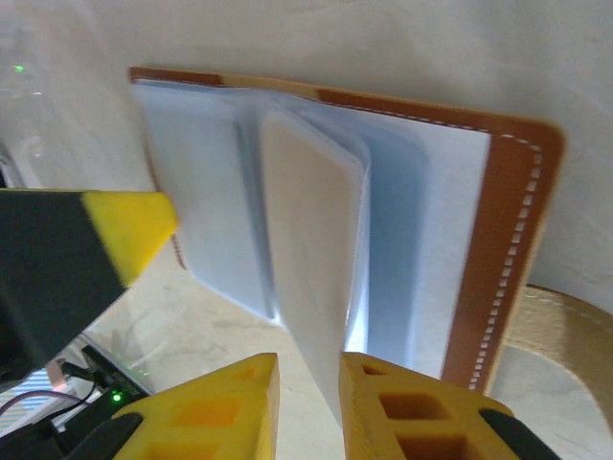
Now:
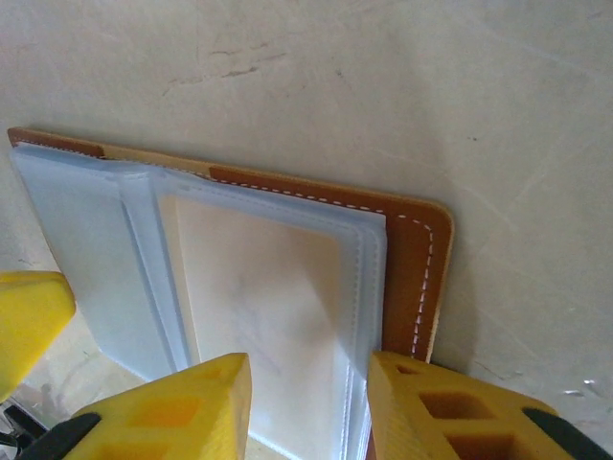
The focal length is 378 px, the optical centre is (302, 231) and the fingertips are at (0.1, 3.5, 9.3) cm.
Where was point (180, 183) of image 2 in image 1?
[282, 108]
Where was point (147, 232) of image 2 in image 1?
[253, 154]
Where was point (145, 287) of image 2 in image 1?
[244, 210]
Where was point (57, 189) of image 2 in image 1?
[172, 119]
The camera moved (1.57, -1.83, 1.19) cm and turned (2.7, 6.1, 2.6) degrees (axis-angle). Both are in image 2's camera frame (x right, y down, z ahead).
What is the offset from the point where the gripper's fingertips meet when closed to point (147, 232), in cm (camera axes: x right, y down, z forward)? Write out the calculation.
In image 1: (253, 154)
Lens distortion: small
Corrected for the turn = (253, 154) rotated by (-2.7, -6.1, -2.6) degrees = (209, 174)
Parallax in x = 209 - 147 = 62 px
Pixels from centre = 209 - 302 = -93 px
Depth = (focal length * move right - pixels from centre * move ahead) / parallax = (378 * 1.57 - (-93) * 1.19) / 62 = (593.46 - (-110.67)) / 62 = 704.13 / 62 = 11.4 cm
Right of the camera = (x - centre x) * depth / focal length = (147 - 302) * 11.4 / 378 = -4.7 cm
Down from the camera = (y - centre y) * depth / focal length = (232 - 231) * 11.4 / 378 = 0.0 cm
Offset = (right, down, depth) - fingertips = (-4.7, 0.0, 11.4) - (0.1, 3.5, 9.3) = (-4.8, -3.5, 2.1) cm
Between the fingers? no
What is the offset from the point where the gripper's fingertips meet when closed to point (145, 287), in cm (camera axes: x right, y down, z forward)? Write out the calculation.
In image 1: (244, 210)
Lens distortion: small
Corrected for the turn = (244, 210) rotated by (-2.7, -6.1, -2.6) degrees = (202, 231)
Parallax in x = 202 - 145 = 57 px
Pixels from centre = 202 - 302 = -100 px
Depth = (focal length * move right - pixels from centre * move ahead) / parallax = (378 * 1.57 - (-100) * 1.19) / 57 = (593.46 - (-119)) / 57 = 712.46 / 57 = 12.5 cm
Right of the camera = (x - centre x) * depth / focal length = (145 - 302) * 12.5 / 378 = -5.2 cm
Down from the camera = (y - centre y) * depth / focal length = (287 - 231) * 12.5 / 378 = 1.9 cm
Offset = (right, down, depth) - fingertips = (-5.2, 1.9, 12.5) - (0.1, 3.5, 9.3) = (-5.3, -1.6, 3.2) cm
Between the fingers? no
